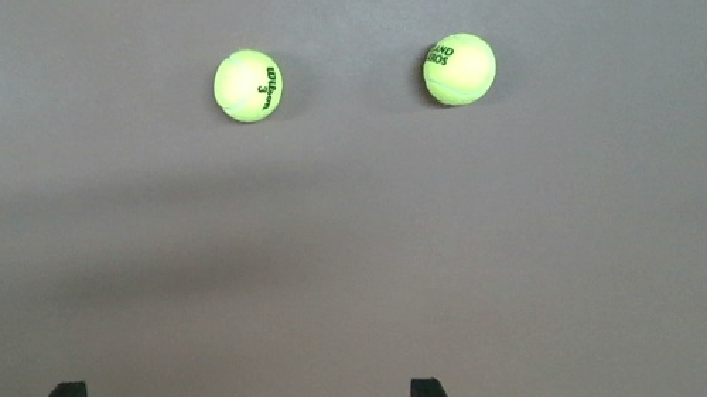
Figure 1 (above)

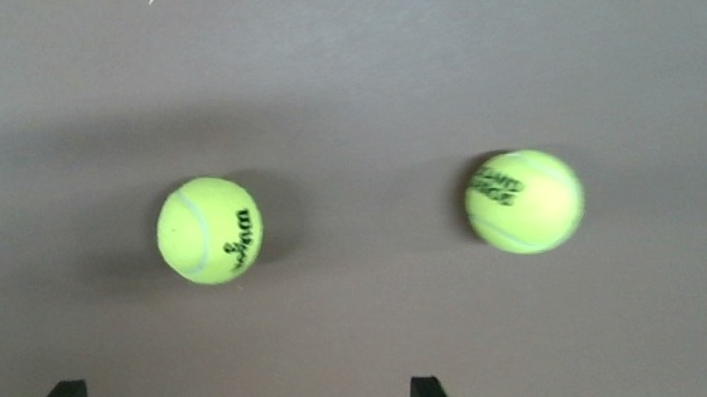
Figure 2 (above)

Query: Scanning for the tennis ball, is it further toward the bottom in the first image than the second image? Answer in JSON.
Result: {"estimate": "no"}
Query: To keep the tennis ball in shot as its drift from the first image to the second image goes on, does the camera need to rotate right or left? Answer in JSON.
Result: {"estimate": "left"}
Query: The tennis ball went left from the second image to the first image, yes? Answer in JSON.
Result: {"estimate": "no"}
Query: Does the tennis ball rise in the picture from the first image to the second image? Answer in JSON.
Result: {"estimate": "no"}
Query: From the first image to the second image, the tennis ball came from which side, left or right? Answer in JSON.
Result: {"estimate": "right"}
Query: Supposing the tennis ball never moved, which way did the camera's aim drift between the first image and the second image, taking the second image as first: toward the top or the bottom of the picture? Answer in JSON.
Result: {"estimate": "the bottom"}
